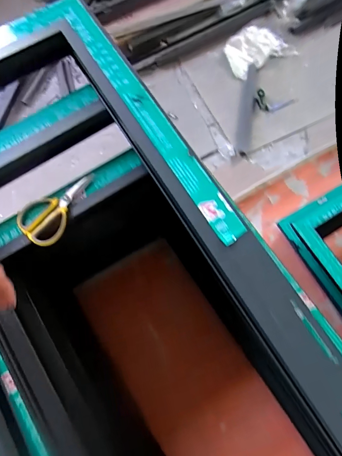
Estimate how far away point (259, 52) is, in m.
1.202
